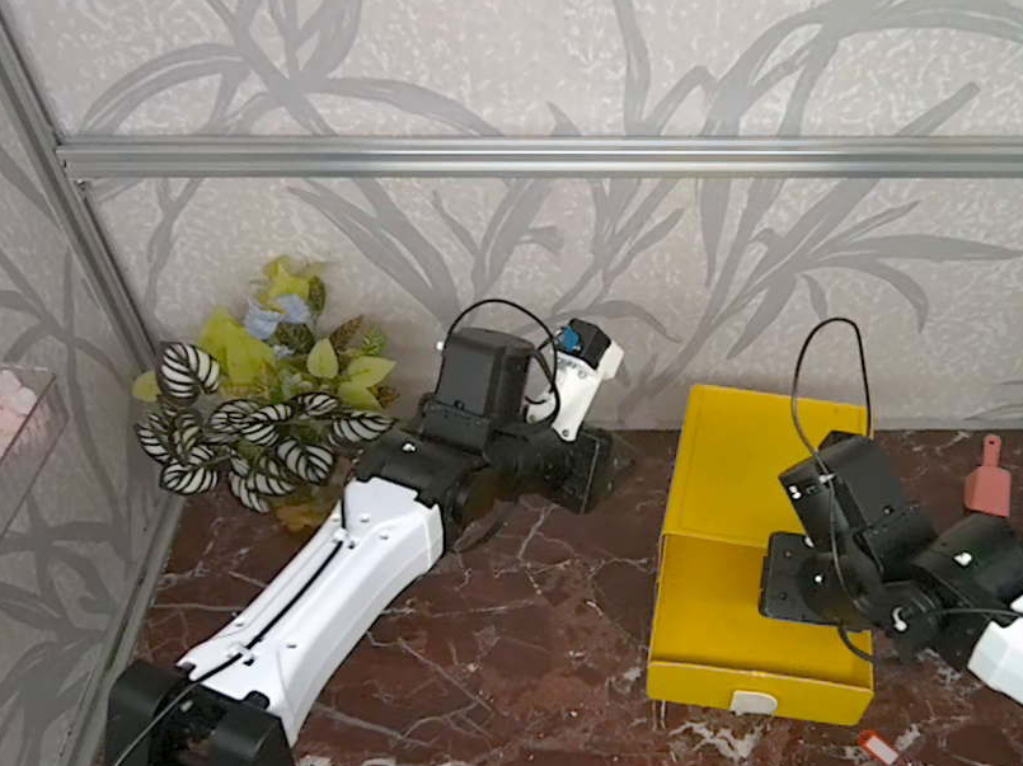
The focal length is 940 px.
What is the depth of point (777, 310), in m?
1.15
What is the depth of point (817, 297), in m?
1.13
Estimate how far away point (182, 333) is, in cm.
114.5
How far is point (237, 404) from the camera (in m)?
0.93
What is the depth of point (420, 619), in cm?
105.1
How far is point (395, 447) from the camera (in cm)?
63.2
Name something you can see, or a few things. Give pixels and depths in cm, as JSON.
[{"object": "pink plastic scoop", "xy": [988, 488], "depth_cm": 115.1}, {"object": "aluminium frame crossbar", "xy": [83, 161], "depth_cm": 95.2}]
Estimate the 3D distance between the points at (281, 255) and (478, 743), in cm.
59.3
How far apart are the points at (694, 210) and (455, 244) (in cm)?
27.2
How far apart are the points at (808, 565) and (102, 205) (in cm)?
84.5
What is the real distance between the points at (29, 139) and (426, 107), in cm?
38.8
